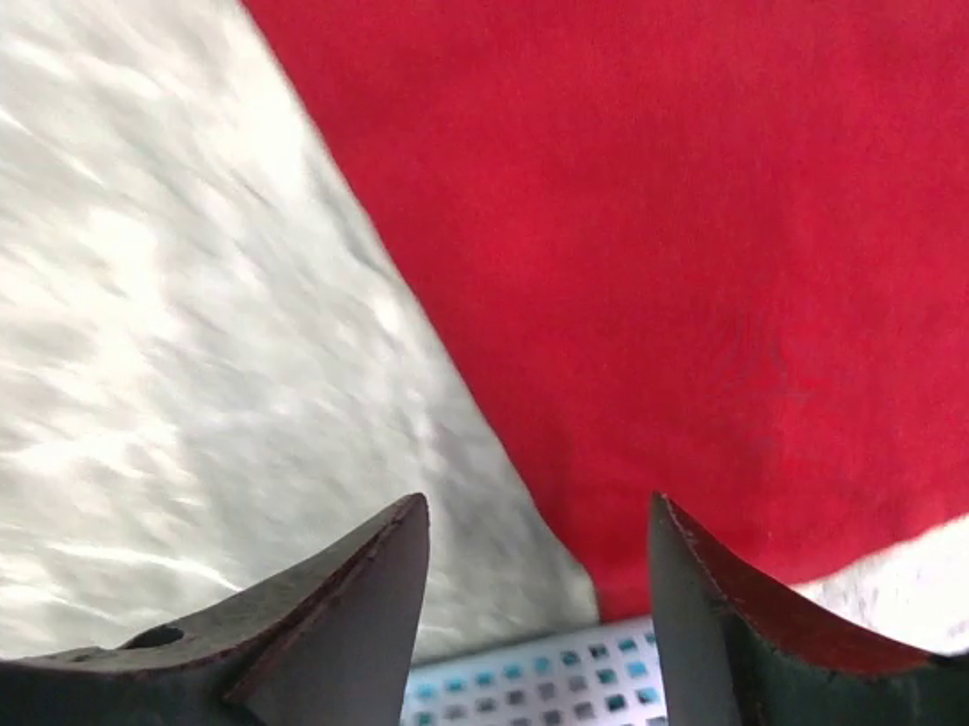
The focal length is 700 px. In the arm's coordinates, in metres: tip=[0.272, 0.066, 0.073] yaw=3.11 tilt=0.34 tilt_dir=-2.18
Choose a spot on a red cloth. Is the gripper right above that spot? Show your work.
Red cloth: pixel (768, 262)
Where the gripper would land: (501, 363)
Gap right in the picture ≈ 0.078 m
Gap up in the picture ≈ 0.025 m
Picture right, in the arm's axes = (cos(yaw), sin(yaw)) = (cos(3.11), sin(3.11)) = (-1.000, 0.032)
Picture up, in the arm's axes = (-sin(yaw), cos(yaw)) = (-0.032, -1.000)
Move = gap right · picture right + gap up · picture up = 0.078 · (-1.000, 0.032) + 0.025 · (-0.032, -1.000) = (-0.079, -0.023) m
New position = tip + move = (0.272, 0.066) + (-0.079, -0.023) = (0.193, 0.043) m
Length of the move = √((-0.079)² + (-0.023)²) = 0.082 m
Lined up (within 0.02 m)? 0.082 ≥ 0.02, so no
